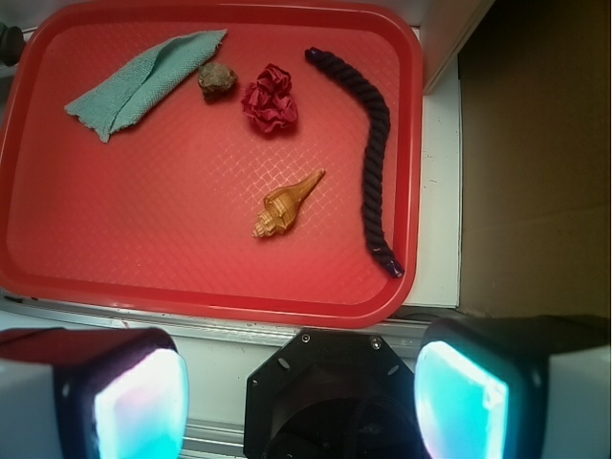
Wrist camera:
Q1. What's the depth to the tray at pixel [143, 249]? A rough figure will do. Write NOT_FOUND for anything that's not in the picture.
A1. 0.31 metres

